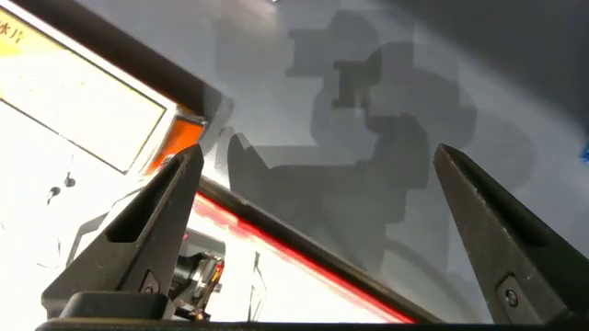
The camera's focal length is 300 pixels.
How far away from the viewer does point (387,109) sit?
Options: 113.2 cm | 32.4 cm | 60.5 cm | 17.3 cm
17.3 cm
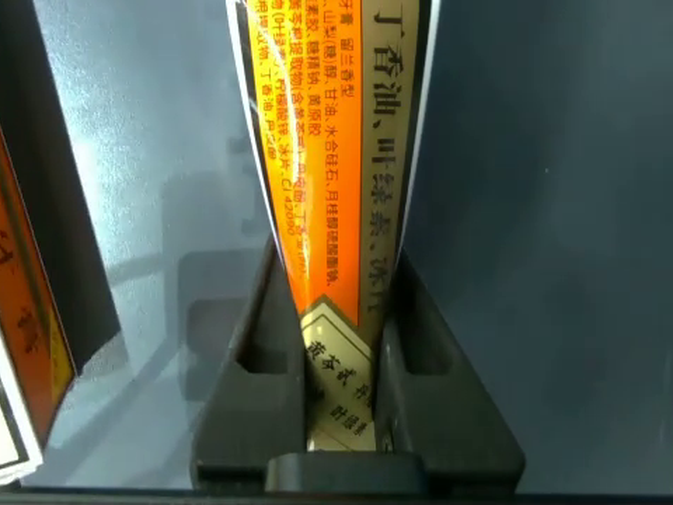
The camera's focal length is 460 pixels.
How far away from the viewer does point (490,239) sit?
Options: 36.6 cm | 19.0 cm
19.0 cm
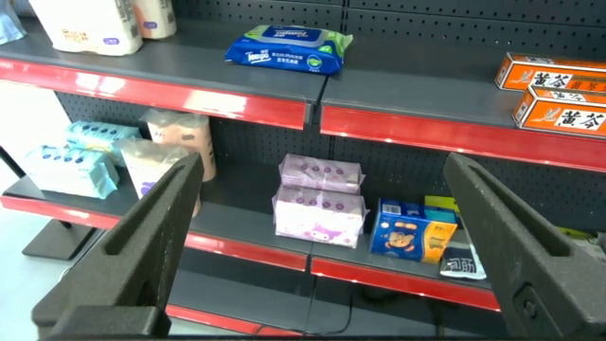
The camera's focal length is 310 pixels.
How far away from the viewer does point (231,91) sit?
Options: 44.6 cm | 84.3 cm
44.6 cm
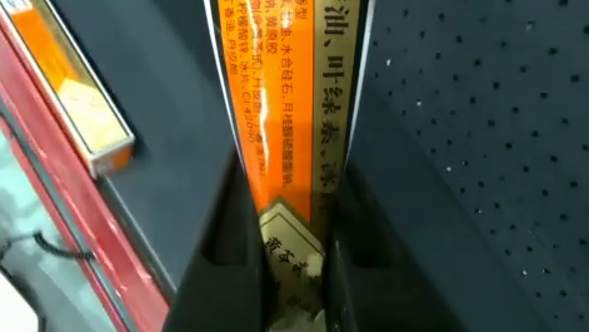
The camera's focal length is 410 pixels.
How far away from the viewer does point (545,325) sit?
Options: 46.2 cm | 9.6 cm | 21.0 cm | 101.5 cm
46.2 cm
